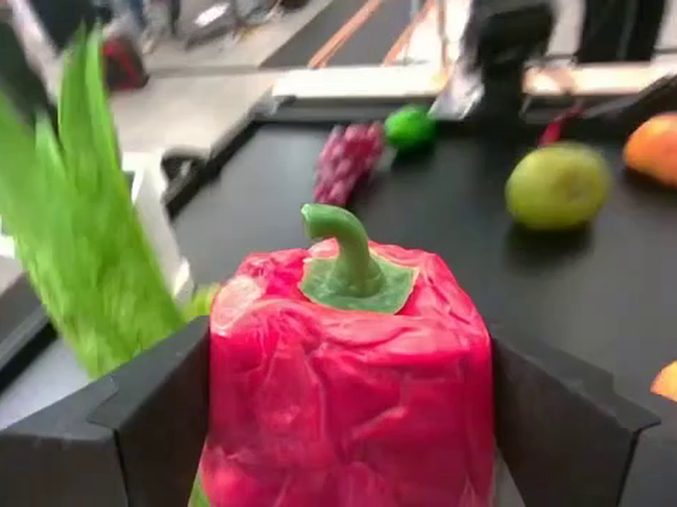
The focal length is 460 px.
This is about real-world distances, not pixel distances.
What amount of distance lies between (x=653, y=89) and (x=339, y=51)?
8.969ft

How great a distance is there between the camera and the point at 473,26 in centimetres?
50.7

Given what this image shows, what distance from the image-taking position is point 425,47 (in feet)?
8.813

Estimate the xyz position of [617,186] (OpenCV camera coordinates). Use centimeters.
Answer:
(26.9, -6.5, 46.2)

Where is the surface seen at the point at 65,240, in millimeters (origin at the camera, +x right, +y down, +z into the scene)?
(-113, -6, 180)

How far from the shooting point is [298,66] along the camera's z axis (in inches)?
116.70

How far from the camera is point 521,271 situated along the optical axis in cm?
40.9

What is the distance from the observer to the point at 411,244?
0.461 metres

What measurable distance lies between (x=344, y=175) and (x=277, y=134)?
0.719 feet

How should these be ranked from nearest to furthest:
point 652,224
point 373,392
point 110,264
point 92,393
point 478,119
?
point 92,393 < point 373,392 < point 110,264 < point 652,224 < point 478,119

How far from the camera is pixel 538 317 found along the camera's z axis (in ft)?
1.219

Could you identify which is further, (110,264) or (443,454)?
(110,264)

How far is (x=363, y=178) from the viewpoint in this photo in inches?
21.96

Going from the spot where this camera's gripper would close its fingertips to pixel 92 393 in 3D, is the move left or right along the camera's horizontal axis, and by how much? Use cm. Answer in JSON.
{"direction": "left", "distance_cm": 3.8}

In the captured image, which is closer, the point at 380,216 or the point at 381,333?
the point at 381,333

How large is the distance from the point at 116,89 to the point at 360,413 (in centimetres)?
402.7

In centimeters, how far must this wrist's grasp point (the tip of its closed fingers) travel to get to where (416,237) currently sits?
36.6

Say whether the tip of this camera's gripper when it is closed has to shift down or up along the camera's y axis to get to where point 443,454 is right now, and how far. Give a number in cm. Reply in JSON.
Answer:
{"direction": "down", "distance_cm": 1.8}

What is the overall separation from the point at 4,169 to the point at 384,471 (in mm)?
179

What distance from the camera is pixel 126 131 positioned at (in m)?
2.872

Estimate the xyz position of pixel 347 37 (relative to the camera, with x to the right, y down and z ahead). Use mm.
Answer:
(57, -1469, 3114)

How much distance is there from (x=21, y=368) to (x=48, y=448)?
50.0 centimetres

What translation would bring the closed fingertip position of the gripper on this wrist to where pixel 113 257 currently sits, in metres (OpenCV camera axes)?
(-0.102, -0.019, 0.086)

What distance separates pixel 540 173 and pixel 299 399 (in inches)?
14.74

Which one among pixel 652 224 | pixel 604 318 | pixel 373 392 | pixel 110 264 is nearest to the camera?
pixel 373 392

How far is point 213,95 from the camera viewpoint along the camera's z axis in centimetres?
296.3
